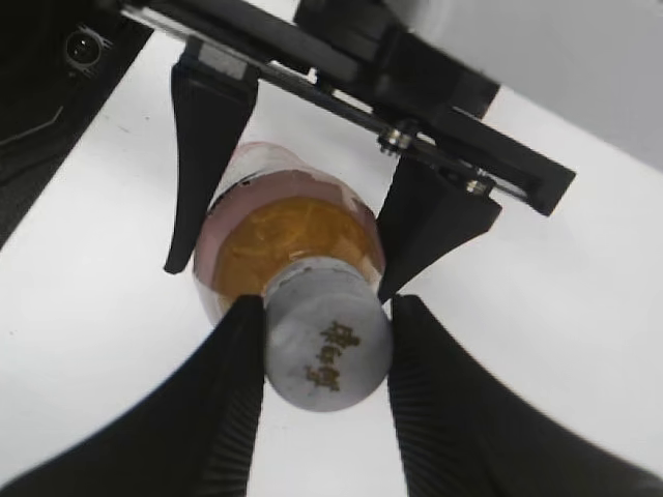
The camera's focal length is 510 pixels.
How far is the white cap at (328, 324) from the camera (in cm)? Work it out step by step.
Physical span ≈ 3.4 cm
Edge pixels: (328, 258), (328, 410)
Apparent span = 410 - 258 = 152 px
Depth = focal length · physical span / apparent span = 510 · 3.4 / 152 = 11.4 cm
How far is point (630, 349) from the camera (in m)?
0.402
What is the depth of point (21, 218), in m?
0.298
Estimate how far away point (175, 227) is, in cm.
16.2
